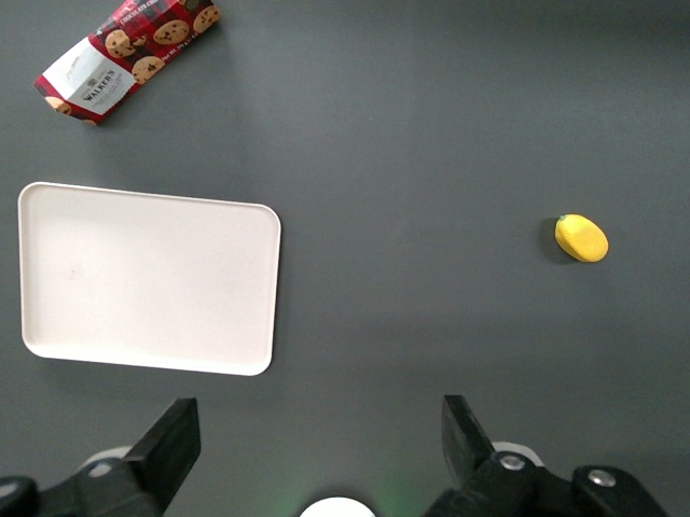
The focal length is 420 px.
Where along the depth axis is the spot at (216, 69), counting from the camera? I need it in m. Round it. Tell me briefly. The z-distance from the camera to the spot at (216, 69) is 0.57 meters.
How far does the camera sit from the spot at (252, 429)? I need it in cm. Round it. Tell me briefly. From where the picture was taken, the spot at (252, 429) is about 65 centimeters away.
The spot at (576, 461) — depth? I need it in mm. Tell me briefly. The z-distance from the camera to the spot at (576, 461) is 670 millimeters.
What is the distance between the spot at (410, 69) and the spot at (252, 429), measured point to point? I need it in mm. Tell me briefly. The estimated distance from the spot at (252, 429) to the spot at (410, 69) is 584 millimeters.
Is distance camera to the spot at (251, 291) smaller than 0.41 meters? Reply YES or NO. NO
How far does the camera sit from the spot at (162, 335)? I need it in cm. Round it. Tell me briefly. From where the picture was taken, the spot at (162, 335) is about 63 centimeters away.
